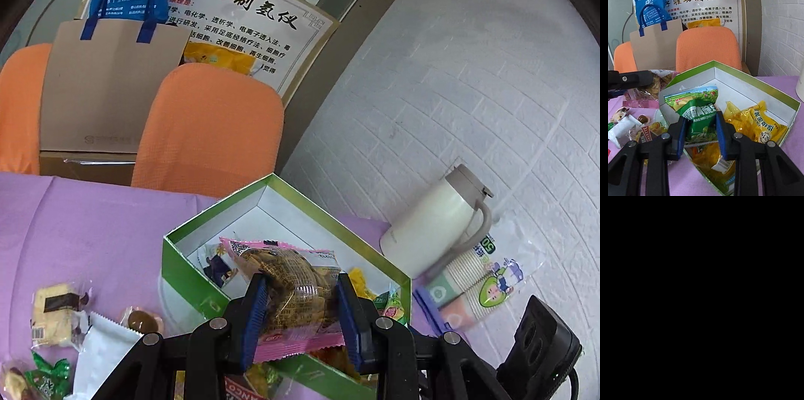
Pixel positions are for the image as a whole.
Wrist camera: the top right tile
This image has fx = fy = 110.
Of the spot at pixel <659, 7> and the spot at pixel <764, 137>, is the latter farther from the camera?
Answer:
No
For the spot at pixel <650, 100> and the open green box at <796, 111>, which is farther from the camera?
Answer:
The open green box at <796, 111>, by depth.
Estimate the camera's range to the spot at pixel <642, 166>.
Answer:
It's about 6.1 cm away.
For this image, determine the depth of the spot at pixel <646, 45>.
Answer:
The camera is 64.2 cm from the spot at pixel <646, 45>.
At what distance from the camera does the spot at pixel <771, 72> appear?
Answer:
Roughly 69.2 cm from the viewpoint.
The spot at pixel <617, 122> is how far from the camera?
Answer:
I'd say 22.7 cm.
